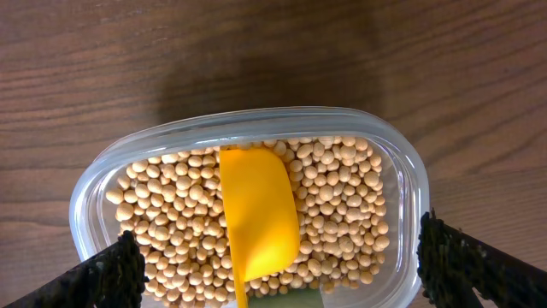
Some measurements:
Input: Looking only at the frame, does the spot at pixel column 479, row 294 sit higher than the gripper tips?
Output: no
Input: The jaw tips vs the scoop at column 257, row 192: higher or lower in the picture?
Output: lower
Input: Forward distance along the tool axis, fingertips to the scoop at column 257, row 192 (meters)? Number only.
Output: 0.039
